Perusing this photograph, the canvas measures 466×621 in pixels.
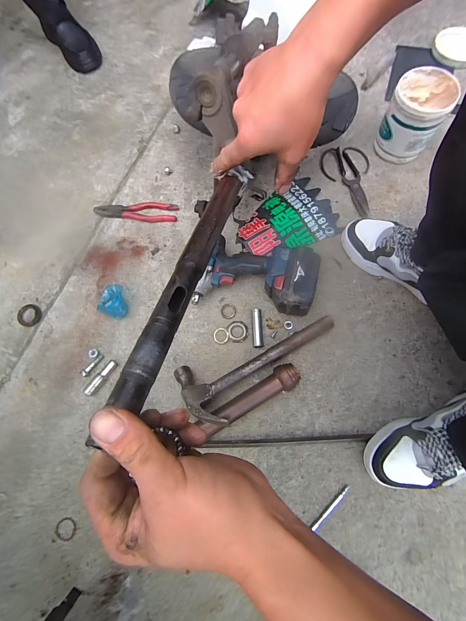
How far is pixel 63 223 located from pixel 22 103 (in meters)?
0.40

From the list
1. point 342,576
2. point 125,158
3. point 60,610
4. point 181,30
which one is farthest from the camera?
point 181,30

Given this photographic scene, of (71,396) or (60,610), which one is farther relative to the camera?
(71,396)

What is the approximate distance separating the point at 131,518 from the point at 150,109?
0.90 meters

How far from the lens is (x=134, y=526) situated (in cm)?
15.0

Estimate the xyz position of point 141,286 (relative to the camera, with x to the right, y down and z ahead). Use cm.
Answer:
(-19.7, -4.7, 61.3)

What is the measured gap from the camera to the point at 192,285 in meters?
0.26

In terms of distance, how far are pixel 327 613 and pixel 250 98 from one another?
403mm

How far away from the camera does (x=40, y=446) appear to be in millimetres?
521

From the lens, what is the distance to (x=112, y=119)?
76.7cm

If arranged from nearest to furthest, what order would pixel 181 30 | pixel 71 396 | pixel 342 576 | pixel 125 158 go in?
1. pixel 342 576
2. pixel 71 396
3. pixel 125 158
4. pixel 181 30

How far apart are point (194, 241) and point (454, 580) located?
0.64m

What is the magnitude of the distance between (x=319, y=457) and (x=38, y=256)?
738mm

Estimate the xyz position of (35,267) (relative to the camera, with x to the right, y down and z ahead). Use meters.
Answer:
(-0.445, -0.091, 0.643)

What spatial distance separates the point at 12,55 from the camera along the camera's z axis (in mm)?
855

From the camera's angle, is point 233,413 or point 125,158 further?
point 125,158

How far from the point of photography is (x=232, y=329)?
0.57 m

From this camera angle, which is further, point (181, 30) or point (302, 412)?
point (181, 30)

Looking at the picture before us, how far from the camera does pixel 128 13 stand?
2.892ft

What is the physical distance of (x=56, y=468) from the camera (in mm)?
505

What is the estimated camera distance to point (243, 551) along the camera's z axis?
0.474 feet

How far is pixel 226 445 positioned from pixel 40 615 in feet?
1.34

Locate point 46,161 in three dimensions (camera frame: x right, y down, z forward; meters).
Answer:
(-0.466, -0.368, 0.736)
